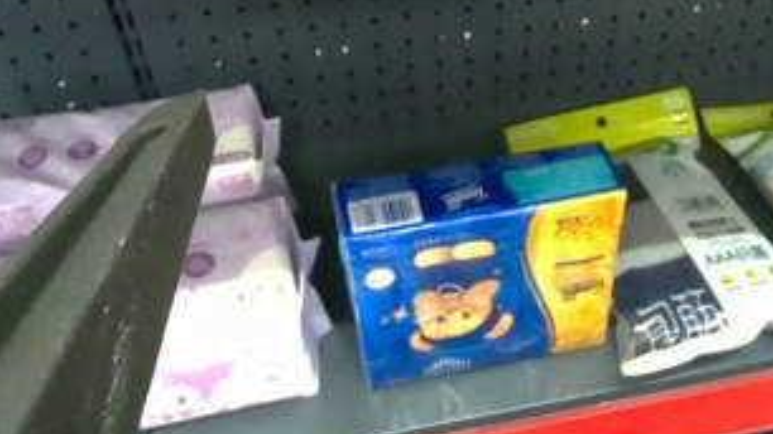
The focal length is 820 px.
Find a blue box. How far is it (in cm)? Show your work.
Position in the image: (476, 268)
Edge pixels: (350, 286), (621, 238)
Size in the image = √((621 - 350)² + (286 - 238)²) = 275 px
Actual size ≈ 16.1 cm
Distance from the camera = focal length · actual size / size in the image = 820 · 16.1 / 275 = 48.0 cm
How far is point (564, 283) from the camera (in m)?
0.501
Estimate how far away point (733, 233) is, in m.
0.586
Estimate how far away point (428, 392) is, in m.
0.532
